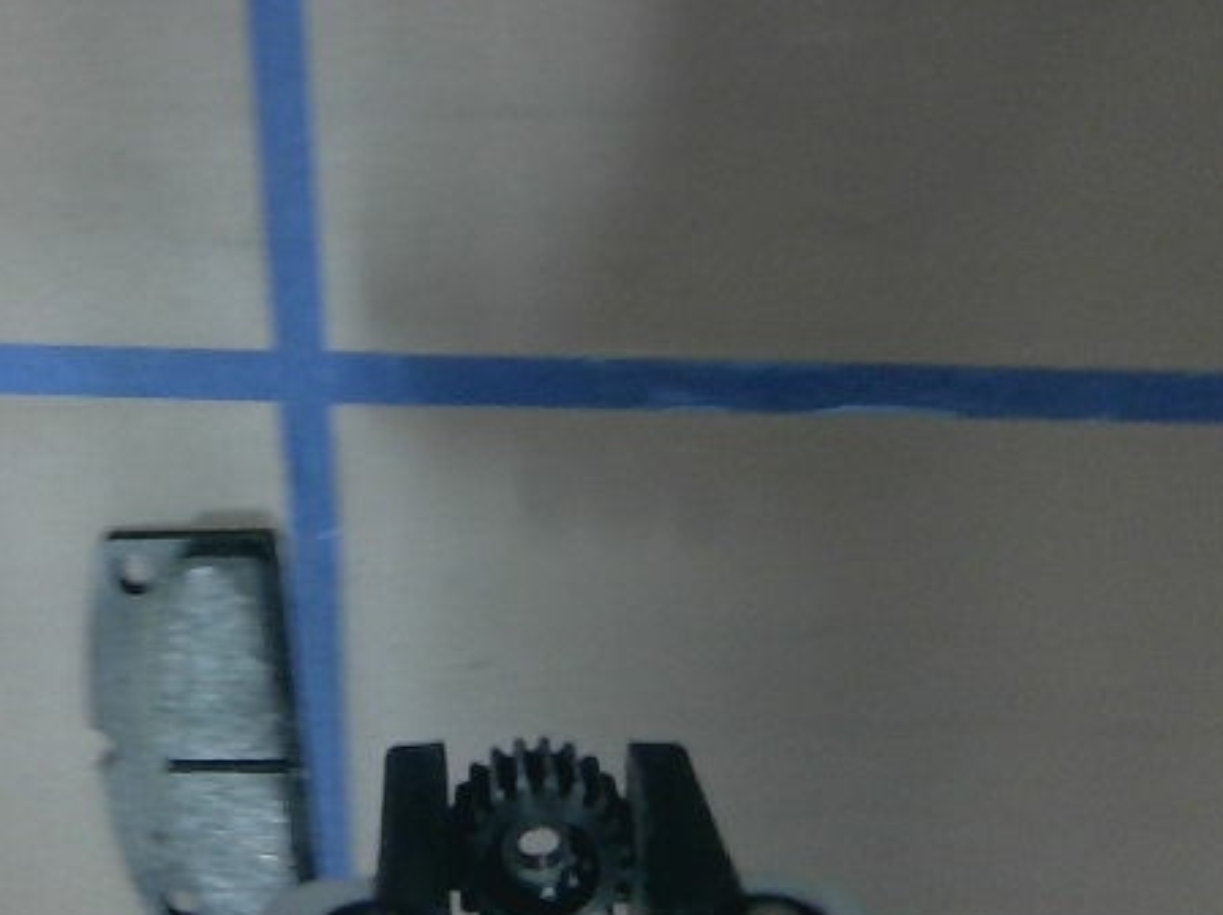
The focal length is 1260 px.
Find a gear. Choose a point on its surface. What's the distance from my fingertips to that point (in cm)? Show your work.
Where the fingertips would meet: pixel (535, 823), depth ≈ 16.0 cm
Gear: pixel (543, 815), depth ≈ 14.1 cm
Forward = object depth - fingertip depth = 14.1 - 16.0 = -1.9 cm
Right of the fingertips ≈ -0.1 cm
Down from the fingertips ≈ -0.8 cm
Total distance = √(forward² + right² + down²) = √((-1.9)² + (-0.1)² + (-0.8)²) = 2.1 cm
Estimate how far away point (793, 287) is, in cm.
22.8
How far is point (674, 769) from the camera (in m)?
0.14
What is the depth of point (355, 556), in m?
0.24
